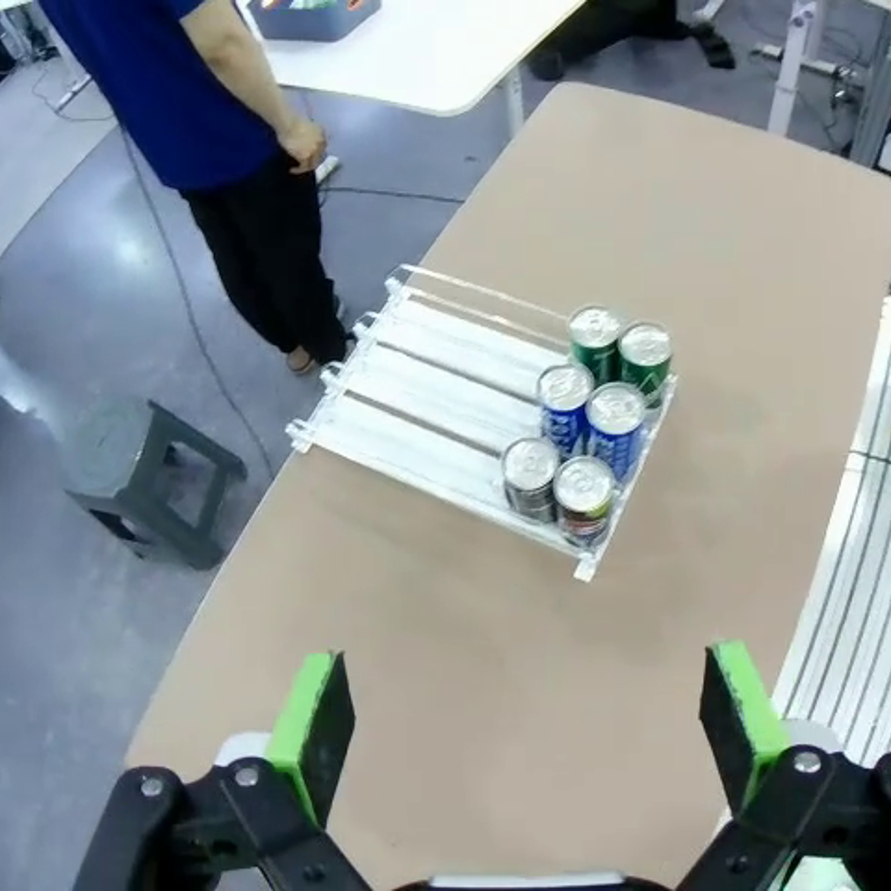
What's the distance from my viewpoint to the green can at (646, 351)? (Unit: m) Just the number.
0.614
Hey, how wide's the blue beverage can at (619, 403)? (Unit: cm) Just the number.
4.7
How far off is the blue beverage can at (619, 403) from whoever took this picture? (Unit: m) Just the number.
0.591
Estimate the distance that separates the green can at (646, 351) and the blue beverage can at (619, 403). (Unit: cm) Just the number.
6.3
